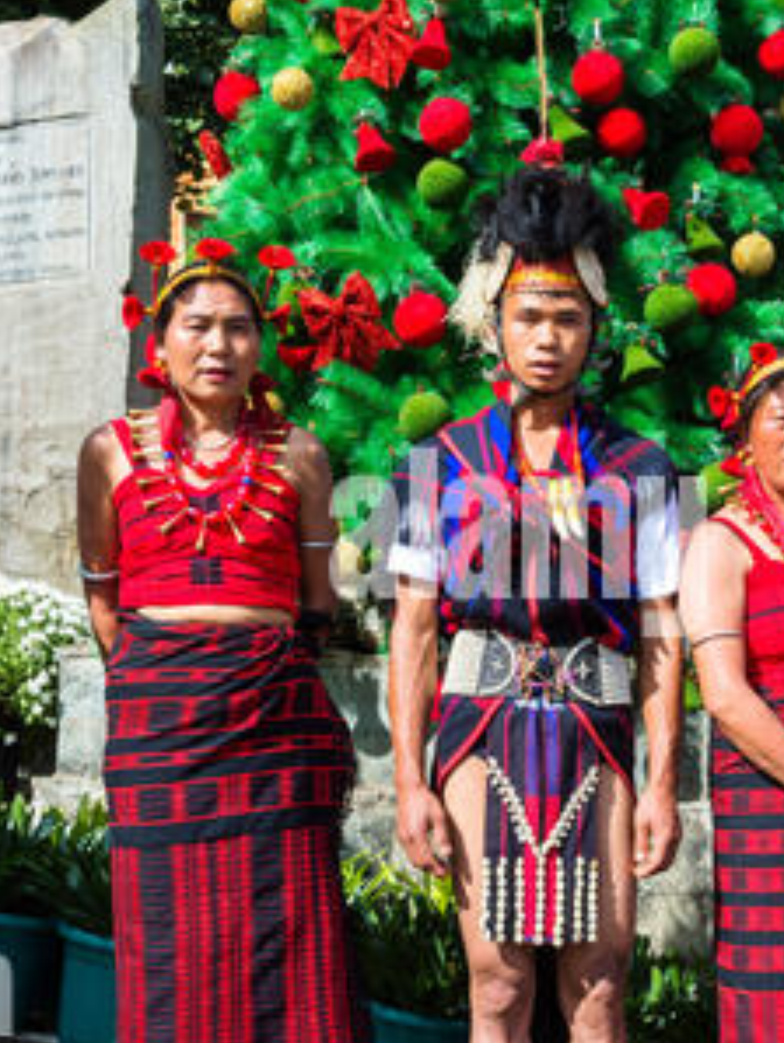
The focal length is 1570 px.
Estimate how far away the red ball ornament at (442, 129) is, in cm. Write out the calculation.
Edges: (445, 95), (445, 155)
Real size ≈ 16.3 cm
Size in the image = 155 - 95 = 60 px
Depth = focal length · real size / size in the image = 1570 · 16.3 / 60 = 426.5 cm
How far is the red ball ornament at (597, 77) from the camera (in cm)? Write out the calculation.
Edges: (597, 47), (597, 107)
Real size ≈ 15.9 cm
Size in the image = 107 - 47 = 60 px
Depth = focal length · real size / size in the image = 1570 · 15.9 / 60 = 416.1 cm
